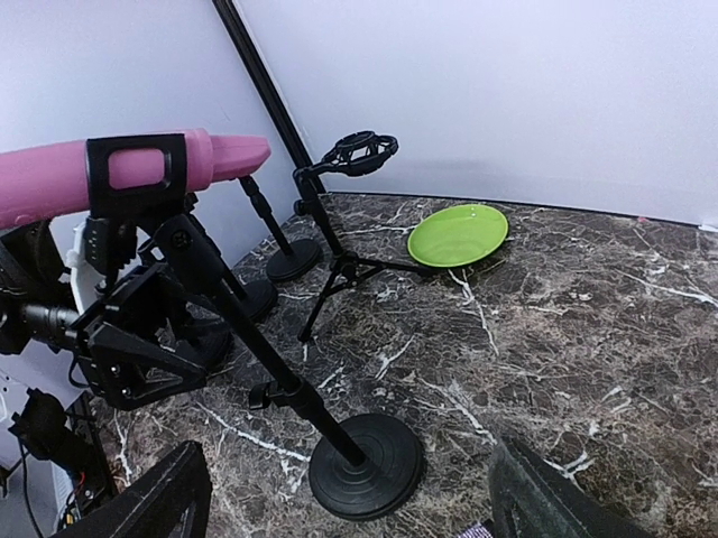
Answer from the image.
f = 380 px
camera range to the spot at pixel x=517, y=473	8.0 cm
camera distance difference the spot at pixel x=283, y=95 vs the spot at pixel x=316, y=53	15.1 cm
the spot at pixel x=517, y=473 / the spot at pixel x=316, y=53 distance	76.0 cm
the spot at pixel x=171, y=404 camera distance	51.5 cm
